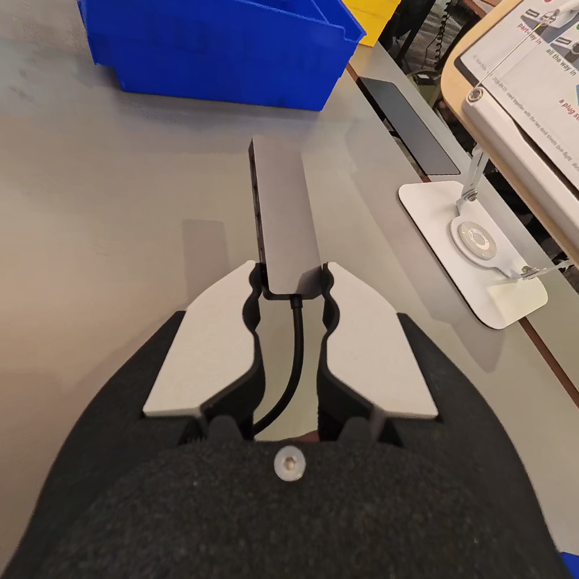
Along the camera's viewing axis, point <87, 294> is 19 centimeters out.
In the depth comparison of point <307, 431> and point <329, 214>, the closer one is point <307, 431>.
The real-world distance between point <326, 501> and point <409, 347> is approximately 5 centimeters.
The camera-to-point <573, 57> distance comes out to 21 centimeters.
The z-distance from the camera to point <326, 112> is 40 centimeters.
